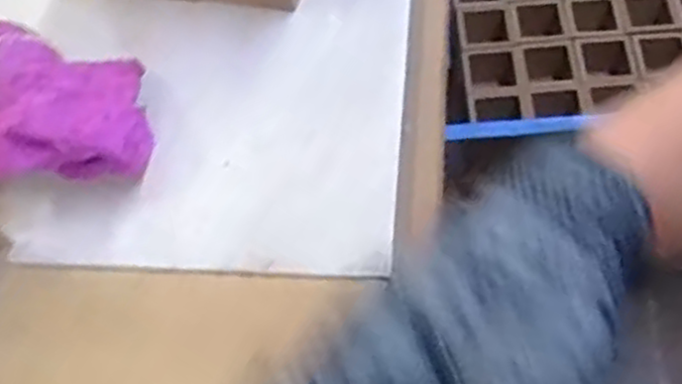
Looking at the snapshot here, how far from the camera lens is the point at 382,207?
37.7cm

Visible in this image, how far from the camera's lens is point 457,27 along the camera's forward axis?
863 millimetres

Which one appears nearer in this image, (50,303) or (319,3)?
(50,303)

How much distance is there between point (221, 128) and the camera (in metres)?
0.411

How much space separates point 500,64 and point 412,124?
45.8 cm

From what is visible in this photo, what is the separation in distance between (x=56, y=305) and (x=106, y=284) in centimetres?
2.4

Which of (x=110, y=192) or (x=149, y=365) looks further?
(x=110, y=192)

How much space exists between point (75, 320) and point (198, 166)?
0.094 meters

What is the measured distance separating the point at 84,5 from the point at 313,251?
0.216m

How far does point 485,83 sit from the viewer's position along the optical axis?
0.831 m

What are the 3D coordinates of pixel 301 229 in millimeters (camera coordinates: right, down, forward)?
(-19, 18, 379)

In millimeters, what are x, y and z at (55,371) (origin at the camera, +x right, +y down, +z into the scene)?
(-127, 80, 358)

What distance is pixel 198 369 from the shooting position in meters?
0.353

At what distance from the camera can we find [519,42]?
84.8 cm

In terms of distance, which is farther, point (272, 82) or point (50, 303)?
point (272, 82)

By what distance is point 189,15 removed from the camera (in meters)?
0.457

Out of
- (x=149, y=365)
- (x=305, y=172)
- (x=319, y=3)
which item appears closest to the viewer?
(x=149, y=365)

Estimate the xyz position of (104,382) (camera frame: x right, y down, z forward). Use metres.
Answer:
(-0.104, 0.084, 0.355)

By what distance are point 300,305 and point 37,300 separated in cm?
12.5

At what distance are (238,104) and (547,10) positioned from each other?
1.797 feet

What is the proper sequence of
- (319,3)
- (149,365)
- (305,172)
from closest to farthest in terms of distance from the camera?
(149,365)
(305,172)
(319,3)

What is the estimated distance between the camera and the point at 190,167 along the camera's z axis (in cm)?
40.4

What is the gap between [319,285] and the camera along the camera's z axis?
362mm
